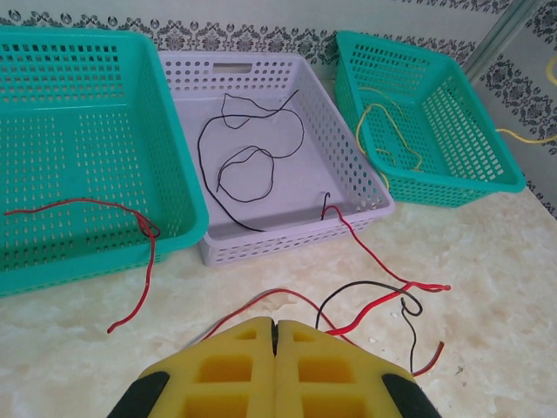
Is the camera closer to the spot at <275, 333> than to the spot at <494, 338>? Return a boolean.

True

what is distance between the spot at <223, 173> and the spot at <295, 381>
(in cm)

46.3

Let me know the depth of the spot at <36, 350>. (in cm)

33.3

